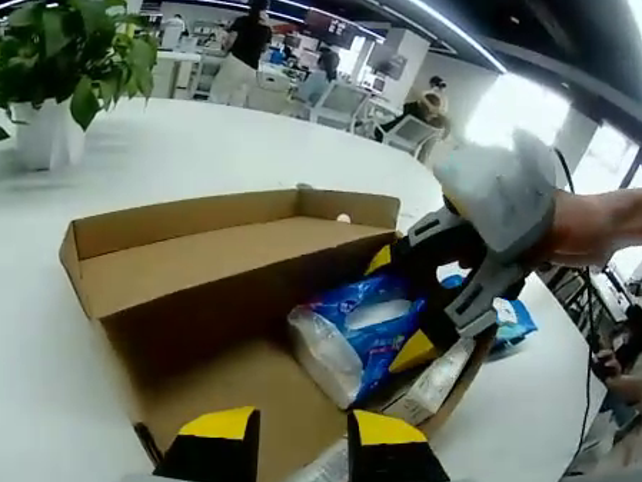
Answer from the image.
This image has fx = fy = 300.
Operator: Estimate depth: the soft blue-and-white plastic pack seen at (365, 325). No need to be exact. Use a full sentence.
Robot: The distance from the camera to the soft blue-and-white plastic pack seen at (365, 325) comes out to 24 centimetres.
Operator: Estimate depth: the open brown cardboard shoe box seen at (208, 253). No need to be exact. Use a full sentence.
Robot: The distance from the camera to the open brown cardboard shoe box seen at (208, 253) comes out to 23 centimetres.
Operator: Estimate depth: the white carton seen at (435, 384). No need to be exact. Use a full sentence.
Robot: The distance from the camera to the white carton seen at (435, 384) comes out to 20 centimetres.
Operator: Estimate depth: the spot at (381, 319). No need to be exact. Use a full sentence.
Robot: The distance from the camera to the spot at (381, 319) comes out to 25 centimetres.
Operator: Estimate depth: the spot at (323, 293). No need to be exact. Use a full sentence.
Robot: The distance from the camera to the spot at (323, 293) comes out to 27 centimetres.
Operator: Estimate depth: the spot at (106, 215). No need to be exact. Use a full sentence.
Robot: The distance from the camera to the spot at (106, 215) comes out to 23 centimetres.
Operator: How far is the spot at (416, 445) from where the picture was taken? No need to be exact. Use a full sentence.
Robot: In camera coordinates, the spot at (416, 445) has a depth of 7 centimetres.
